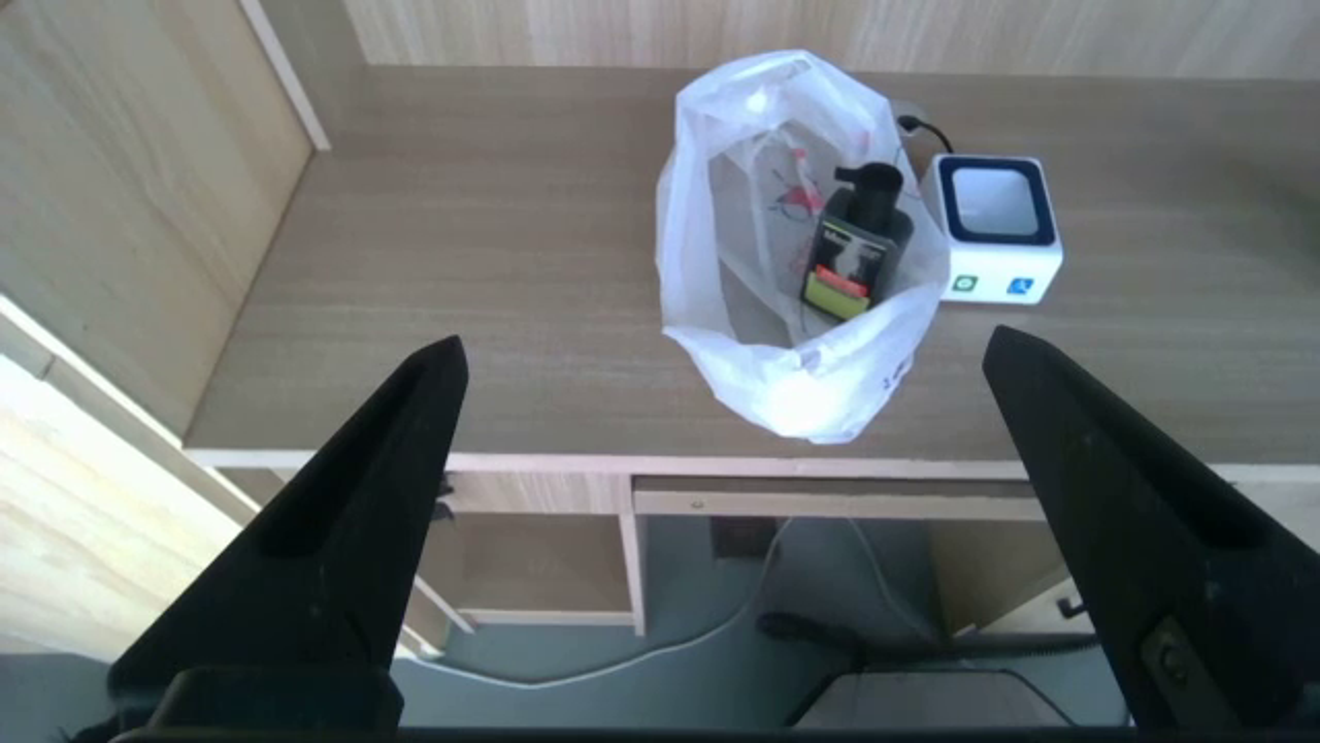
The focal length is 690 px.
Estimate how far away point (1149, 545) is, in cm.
8.6
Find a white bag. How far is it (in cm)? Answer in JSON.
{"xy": [780, 120], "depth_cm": 59.1}
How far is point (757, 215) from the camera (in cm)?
59.4
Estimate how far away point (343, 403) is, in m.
0.494
